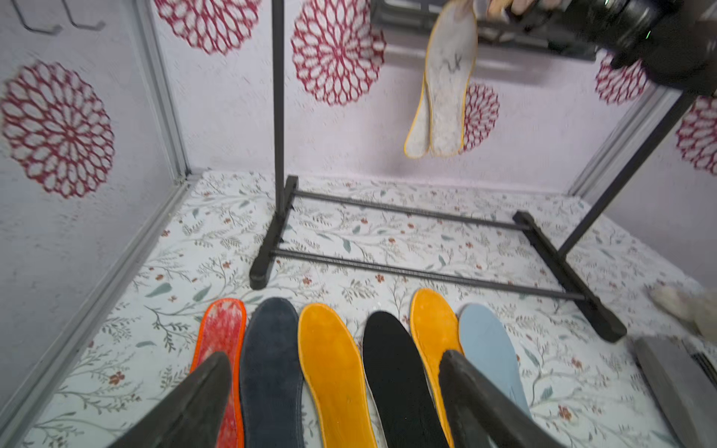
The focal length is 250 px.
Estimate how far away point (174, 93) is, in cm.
55.7
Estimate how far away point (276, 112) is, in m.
0.408
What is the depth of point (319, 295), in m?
0.391
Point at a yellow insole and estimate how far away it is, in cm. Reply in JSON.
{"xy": [332, 366], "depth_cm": 31.0}
